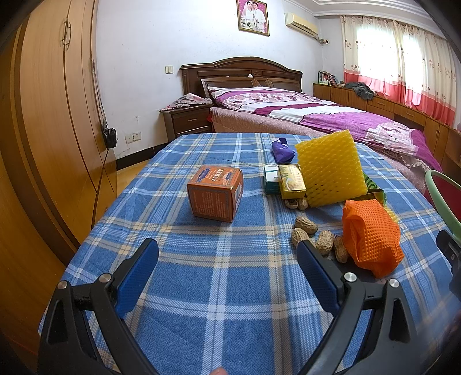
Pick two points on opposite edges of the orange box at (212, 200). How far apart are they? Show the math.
Physical size ~ 6.0 cm
Edges: (210, 219), (218, 166)
Apparent size = sqrt((218 - 210)**2 + (219 - 166)**2) = 54 px
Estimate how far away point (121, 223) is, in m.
0.189
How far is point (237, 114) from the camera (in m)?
1.379
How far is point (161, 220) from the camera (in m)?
0.197
